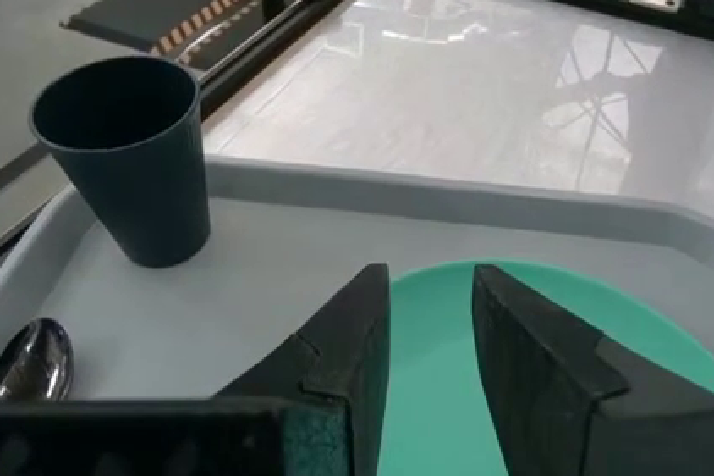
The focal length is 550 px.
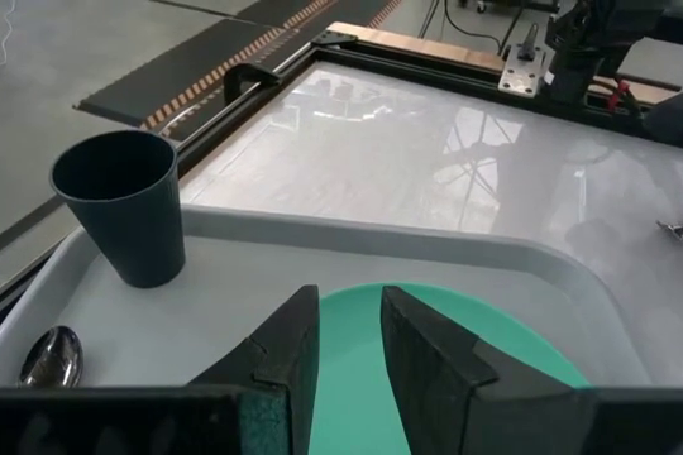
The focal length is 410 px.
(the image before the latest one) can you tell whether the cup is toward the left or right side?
left
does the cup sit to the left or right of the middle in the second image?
left
